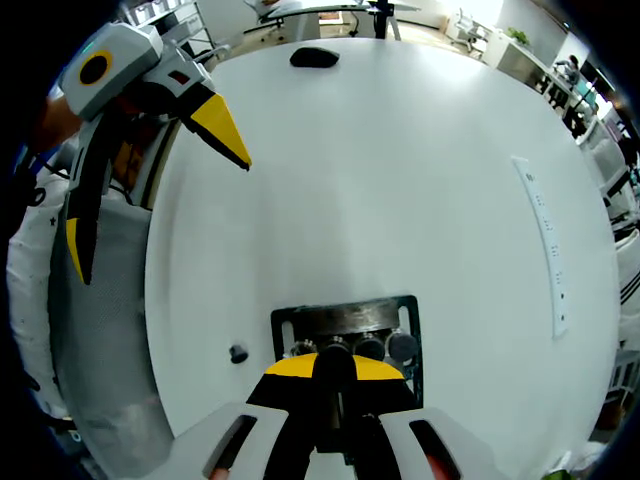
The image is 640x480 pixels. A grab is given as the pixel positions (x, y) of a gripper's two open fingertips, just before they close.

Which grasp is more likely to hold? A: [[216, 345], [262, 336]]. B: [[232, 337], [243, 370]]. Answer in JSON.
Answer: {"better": "B", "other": "slips"}

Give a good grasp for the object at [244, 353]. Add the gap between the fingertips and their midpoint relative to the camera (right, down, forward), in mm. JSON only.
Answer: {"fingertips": [[219, 358], [266, 350]], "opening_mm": 57, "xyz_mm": [-87, 98, 181]}

